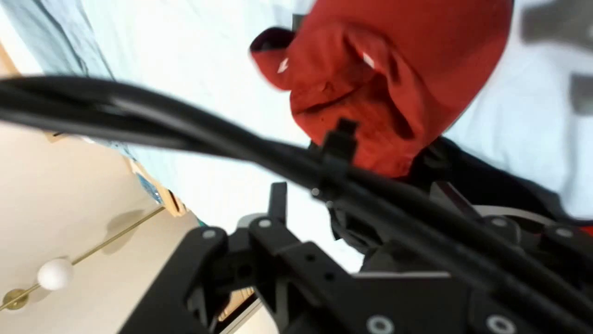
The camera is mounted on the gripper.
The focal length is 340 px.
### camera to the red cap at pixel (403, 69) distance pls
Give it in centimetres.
19.5

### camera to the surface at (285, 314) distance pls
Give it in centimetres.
10.3

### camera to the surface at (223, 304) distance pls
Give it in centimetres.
11.8

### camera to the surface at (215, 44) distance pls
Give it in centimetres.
48.9

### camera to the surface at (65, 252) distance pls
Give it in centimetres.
224.4

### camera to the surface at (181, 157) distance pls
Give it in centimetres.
90.3

